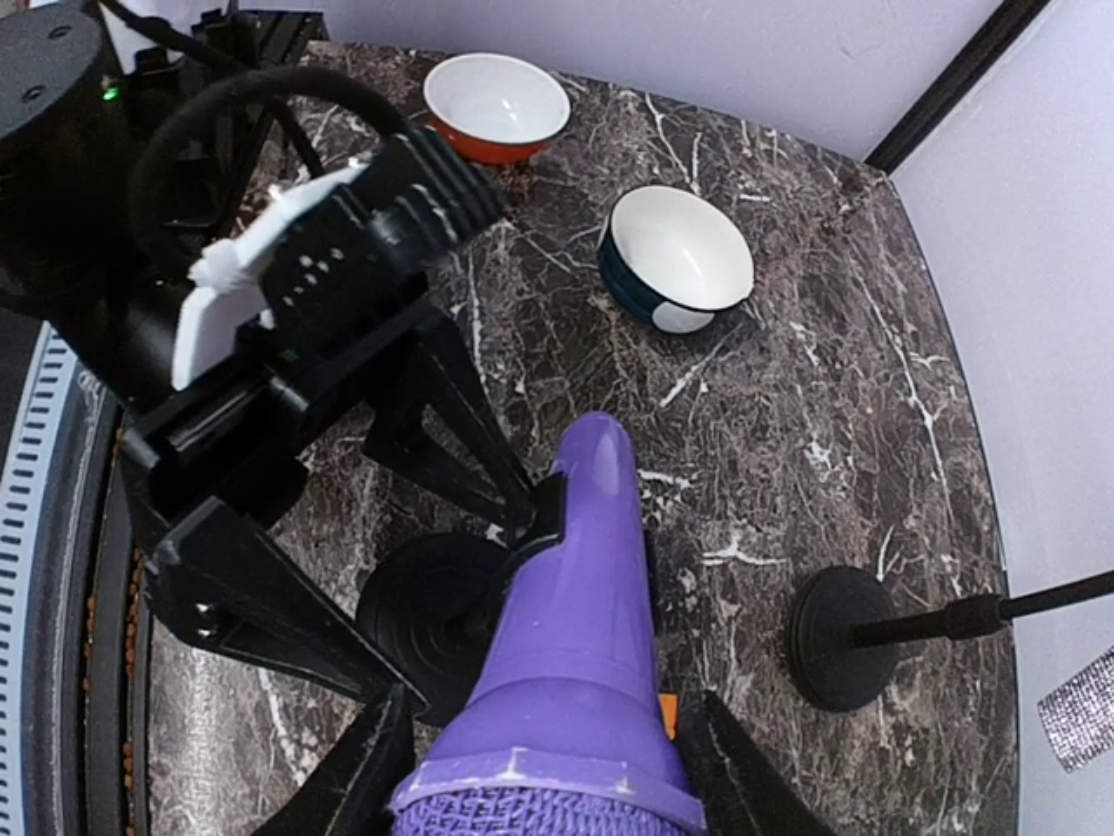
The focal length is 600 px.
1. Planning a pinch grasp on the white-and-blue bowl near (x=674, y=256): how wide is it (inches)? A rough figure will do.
4 in
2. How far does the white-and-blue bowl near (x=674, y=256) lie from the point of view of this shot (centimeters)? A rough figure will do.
43 cm
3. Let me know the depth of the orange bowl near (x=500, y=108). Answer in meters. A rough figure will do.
0.46 m
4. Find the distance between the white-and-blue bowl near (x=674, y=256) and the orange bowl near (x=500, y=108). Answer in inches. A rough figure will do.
8 in
